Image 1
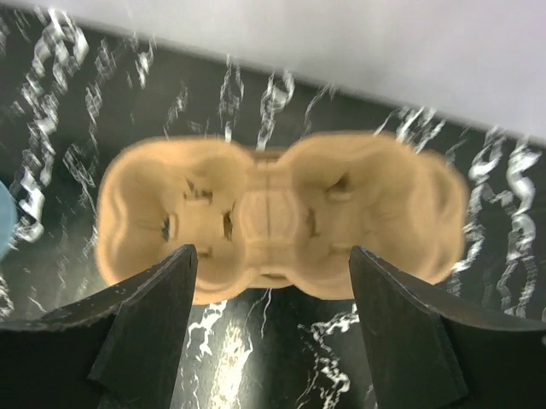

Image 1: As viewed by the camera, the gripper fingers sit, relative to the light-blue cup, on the right.
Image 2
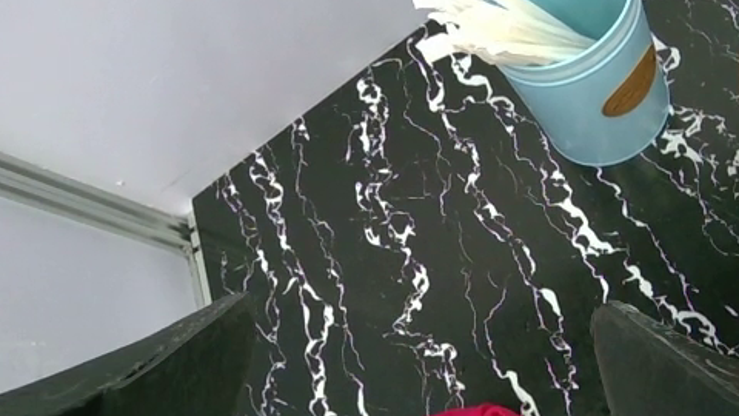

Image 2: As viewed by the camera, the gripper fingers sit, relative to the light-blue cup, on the left.
